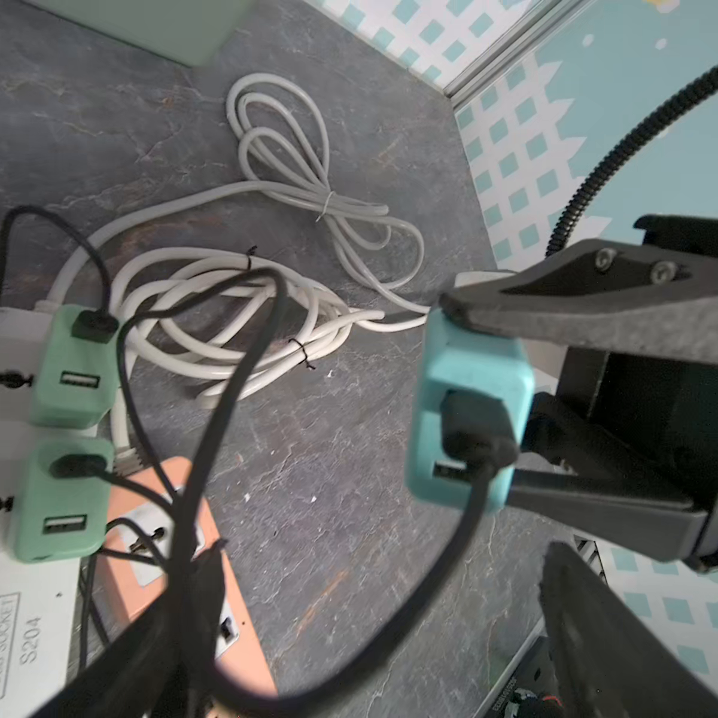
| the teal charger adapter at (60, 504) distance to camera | 6 in |
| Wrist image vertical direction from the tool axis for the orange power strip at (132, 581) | down |
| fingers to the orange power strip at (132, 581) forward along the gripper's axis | 2 in |
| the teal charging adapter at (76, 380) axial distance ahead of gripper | 3 in |
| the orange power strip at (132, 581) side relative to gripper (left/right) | left |
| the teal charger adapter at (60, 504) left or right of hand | left |
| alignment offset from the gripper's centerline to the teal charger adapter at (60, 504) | left 4 in and down 1 in |
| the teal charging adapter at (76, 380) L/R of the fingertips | left |
